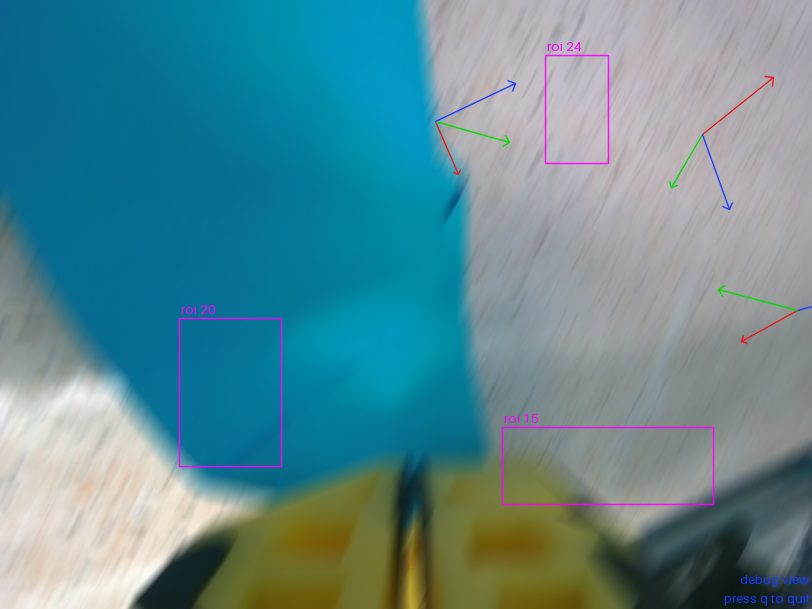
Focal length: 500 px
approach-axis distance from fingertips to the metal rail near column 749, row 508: 226 mm
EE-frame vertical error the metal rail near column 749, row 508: down 267 mm
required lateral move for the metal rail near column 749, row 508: right
